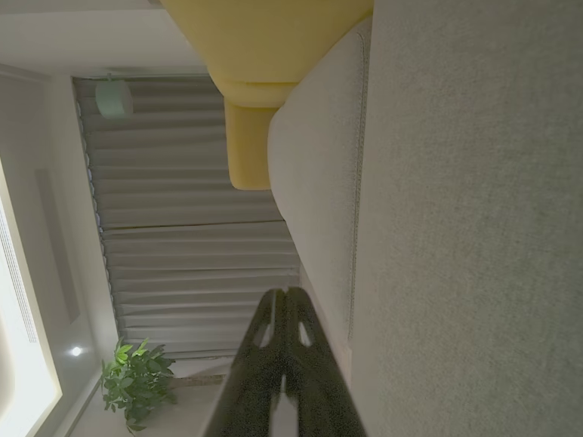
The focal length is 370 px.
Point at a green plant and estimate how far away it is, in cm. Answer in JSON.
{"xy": [137, 379], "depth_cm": 337.8}
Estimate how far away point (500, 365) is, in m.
0.17
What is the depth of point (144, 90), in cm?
340.5
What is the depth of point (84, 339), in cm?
393.3
